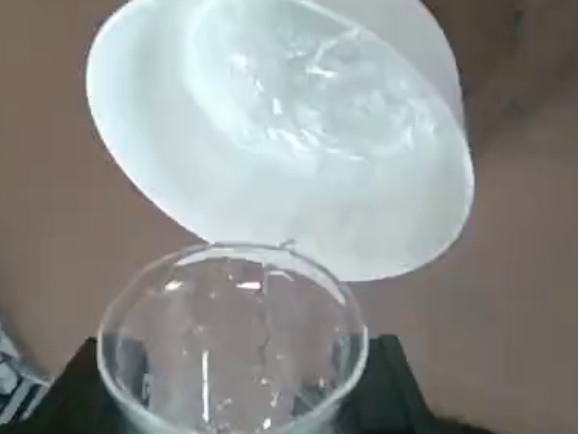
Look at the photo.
direct distance the white bowl @ (292, 101)–pixel (255, 193):
4 centimeters
pixel (552, 94) to pixel (65, 111) dist:
21 centimeters
sensor-to-pixel (255, 193) distance:
22 centimeters
the white bowl @ (292, 101) depth (from camera):
20 centimeters
range to pixel (552, 94):
18 centimeters
